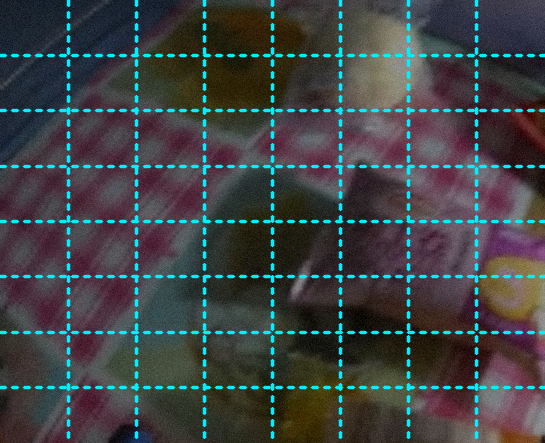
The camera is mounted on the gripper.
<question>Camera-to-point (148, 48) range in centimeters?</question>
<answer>28.6 cm</answer>
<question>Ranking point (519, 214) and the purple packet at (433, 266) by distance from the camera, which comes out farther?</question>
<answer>point (519, 214)</answer>
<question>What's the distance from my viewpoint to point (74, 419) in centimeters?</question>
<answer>16.2 cm</answer>
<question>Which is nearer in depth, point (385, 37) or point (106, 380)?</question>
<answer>point (106, 380)</answer>
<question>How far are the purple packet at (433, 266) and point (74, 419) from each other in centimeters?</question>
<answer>15.3 cm</answer>
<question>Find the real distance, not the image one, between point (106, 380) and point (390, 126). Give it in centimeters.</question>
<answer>18.1 cm</answer>
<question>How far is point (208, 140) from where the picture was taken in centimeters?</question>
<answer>23.1 cm</answer>
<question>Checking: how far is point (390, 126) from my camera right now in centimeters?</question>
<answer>22.6 cm</answer>
